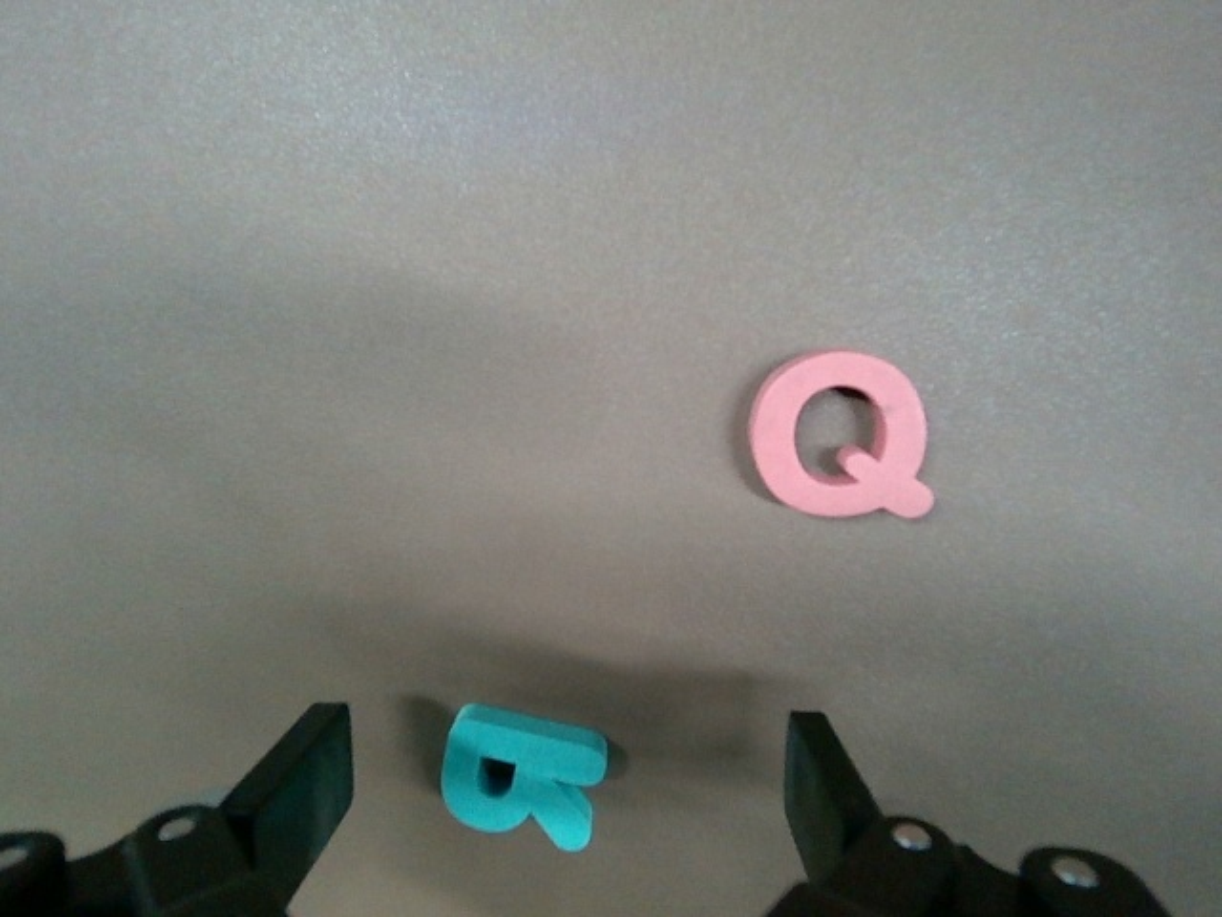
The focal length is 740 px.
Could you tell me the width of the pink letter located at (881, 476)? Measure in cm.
3.3 cm.
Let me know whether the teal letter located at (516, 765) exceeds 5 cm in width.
No.
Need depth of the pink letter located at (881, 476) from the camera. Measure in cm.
14.1 cm.
